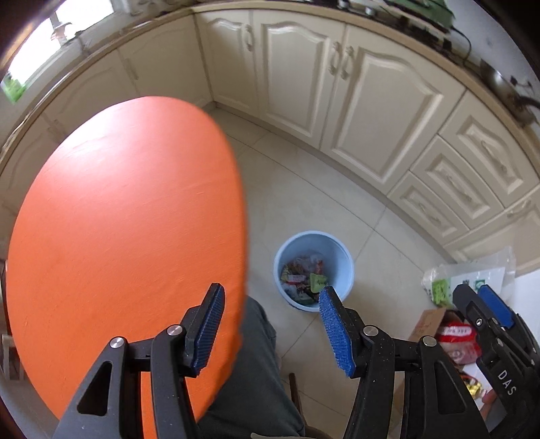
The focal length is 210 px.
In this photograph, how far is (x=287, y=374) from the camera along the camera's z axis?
0.697m

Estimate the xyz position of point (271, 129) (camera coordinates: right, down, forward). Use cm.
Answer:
(0.4, -60.5, 108.6)

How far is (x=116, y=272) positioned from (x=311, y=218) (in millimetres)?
845

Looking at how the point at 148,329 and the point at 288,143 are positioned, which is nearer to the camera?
the point at 148,329

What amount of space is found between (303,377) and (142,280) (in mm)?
791

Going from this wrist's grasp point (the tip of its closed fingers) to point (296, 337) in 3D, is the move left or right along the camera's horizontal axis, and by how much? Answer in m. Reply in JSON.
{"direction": "right", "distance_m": 0.098}

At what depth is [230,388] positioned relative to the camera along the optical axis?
0.960ft

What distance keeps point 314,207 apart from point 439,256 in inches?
29.86

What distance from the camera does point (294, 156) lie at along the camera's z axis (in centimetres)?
105.0

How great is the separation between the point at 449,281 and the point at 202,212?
0.984 meters

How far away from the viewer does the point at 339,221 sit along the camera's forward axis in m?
0.923

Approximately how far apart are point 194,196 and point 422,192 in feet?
2.952

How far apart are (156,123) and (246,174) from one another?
804 mm

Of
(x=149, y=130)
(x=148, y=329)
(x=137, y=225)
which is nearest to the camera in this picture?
(x=148, y=329)

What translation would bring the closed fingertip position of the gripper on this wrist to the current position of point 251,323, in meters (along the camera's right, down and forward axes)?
(-0.037, 0.132, 0.244)

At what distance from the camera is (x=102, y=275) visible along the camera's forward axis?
150mm

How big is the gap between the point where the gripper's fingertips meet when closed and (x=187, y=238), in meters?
0.084

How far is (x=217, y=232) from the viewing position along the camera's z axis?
0.166 metres

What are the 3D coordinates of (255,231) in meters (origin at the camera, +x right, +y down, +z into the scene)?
(-0.065, -0.019, 0.903)

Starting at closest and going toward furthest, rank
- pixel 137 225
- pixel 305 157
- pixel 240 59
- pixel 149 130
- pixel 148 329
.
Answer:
pixel 148 329
pixel 137 225
pixel 149 130
pixel 240 59
pixel 305 157

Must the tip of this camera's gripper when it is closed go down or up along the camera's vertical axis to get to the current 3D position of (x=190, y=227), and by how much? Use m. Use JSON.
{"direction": "up", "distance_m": 0.042}

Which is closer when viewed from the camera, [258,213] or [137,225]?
[137,225]

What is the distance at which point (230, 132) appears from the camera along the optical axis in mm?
1114

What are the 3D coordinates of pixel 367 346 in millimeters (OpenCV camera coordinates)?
(39, 45, 70)

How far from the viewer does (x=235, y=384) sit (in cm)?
29.6

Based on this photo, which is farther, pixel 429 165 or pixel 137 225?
pixel 429 165

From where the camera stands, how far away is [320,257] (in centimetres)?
75.9
